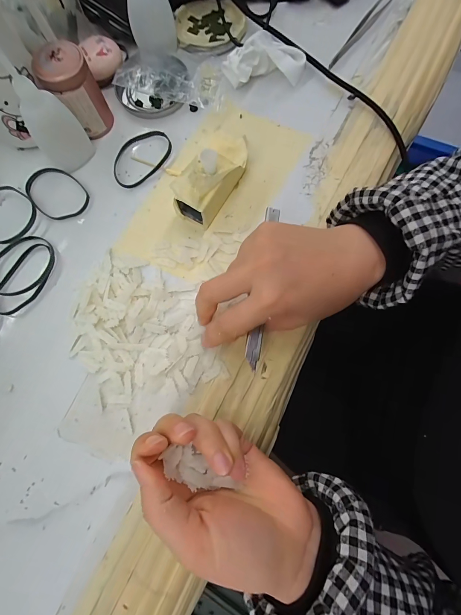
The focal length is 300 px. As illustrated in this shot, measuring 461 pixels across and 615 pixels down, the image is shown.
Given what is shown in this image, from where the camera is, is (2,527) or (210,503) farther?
(2,527)

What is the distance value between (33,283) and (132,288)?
9.4 cm

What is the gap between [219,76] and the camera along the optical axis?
316 millimetres

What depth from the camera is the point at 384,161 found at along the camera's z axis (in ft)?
0.949

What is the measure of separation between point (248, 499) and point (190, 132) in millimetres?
328

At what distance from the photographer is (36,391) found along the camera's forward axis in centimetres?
25.4

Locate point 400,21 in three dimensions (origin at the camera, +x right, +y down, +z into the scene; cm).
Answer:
(19.2, -32.1, 33.3)

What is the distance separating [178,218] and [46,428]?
0.217m

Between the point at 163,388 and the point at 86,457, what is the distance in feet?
0.269

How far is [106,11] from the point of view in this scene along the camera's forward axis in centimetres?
34.1

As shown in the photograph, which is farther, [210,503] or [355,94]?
[355,94]

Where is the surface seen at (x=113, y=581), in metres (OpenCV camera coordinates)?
(-0.086, 0.201, 0.217)

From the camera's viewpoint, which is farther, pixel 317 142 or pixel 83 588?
pixel 317 142

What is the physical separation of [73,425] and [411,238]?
0.960ft

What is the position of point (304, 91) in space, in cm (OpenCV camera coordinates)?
(7.9, -23.1, 31.7)

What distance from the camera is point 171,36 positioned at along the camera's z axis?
0.324 meters

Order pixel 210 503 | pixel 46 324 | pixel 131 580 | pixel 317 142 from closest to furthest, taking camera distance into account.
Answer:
1. pixel 210 503
2. pixel 131 580
3. pixel 46 324
4. pixel 317 142

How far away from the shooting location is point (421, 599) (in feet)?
0.628

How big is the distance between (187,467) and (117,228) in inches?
8.67

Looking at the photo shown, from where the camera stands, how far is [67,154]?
0.955 ft

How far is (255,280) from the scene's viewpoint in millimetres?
190

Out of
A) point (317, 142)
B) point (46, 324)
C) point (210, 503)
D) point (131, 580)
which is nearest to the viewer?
point (210, 503)

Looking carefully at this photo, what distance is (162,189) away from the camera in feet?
0.969
